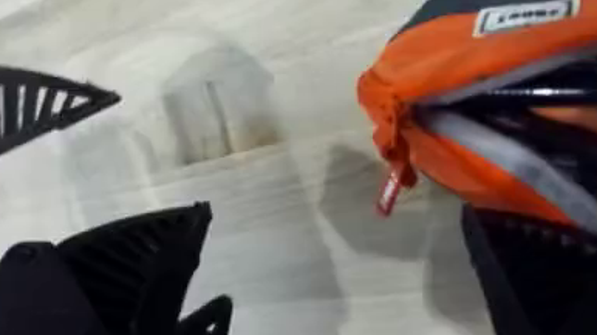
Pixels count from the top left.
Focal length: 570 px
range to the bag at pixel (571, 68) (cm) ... 20.1
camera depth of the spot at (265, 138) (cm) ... 32.6
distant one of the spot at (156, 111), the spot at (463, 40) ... spot at (156, 111)
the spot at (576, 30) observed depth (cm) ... 18.1
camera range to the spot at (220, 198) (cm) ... 34.7
